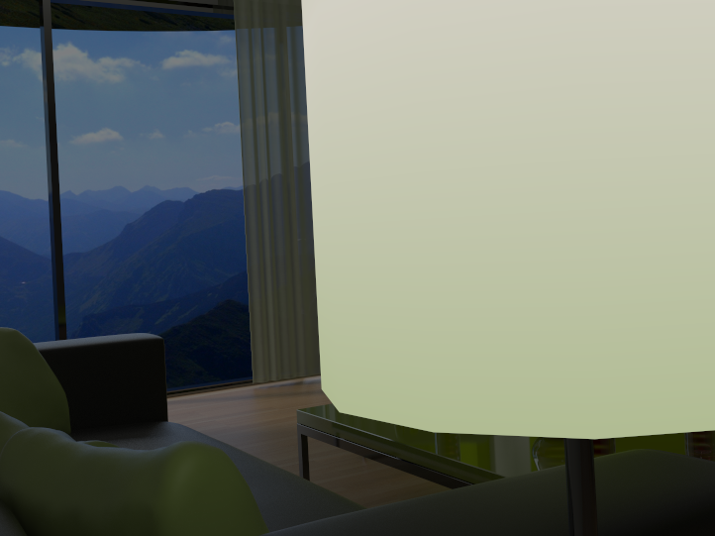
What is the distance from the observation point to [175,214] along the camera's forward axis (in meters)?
11.4

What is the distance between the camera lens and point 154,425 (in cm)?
283

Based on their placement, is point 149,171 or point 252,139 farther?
point 149,171

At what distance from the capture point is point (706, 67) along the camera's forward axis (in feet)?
1.14

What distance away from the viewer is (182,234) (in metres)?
11.5

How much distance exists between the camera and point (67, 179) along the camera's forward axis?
11.1m

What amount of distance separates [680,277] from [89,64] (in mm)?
11628

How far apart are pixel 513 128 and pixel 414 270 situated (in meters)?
0.08

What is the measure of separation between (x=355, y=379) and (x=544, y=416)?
3.9 inches

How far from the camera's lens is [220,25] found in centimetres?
1142

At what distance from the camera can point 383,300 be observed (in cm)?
40

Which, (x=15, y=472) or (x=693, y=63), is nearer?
(x=693, y=63)

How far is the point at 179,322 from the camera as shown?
37.7 feet

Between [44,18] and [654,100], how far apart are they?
527 centimetres

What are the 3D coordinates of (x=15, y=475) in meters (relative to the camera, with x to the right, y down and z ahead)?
(-0.44, 0.26, 1.16)

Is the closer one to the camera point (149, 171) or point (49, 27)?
point (49, 27)

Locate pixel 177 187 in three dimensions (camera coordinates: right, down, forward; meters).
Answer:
(-2.33, -1.04, 11.44)

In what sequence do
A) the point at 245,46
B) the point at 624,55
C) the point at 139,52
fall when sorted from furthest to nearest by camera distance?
the point at 139,52 → the point at 245,46 → the point at 624,55

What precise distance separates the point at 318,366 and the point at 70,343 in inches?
118

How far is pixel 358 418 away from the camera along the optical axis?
2821mm

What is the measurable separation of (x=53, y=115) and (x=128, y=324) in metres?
6.55

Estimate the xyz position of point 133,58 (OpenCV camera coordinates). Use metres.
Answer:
(-2.88, -2.68, 11.28)

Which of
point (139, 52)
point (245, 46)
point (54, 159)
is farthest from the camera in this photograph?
point (139, 52)
